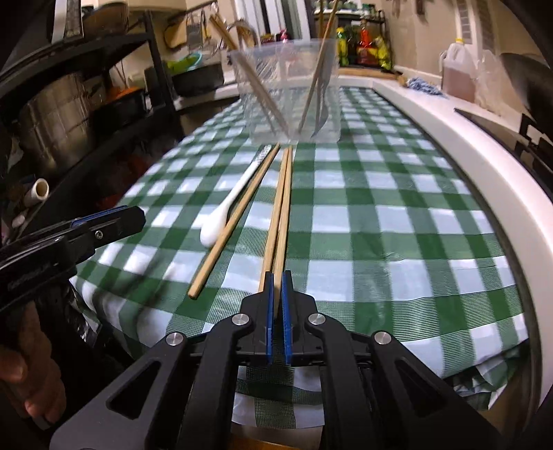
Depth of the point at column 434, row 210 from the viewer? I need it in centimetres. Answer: 16.3
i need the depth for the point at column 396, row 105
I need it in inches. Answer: 15.5
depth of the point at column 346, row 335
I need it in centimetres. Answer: 6.8
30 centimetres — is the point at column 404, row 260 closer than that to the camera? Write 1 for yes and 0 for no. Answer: 1
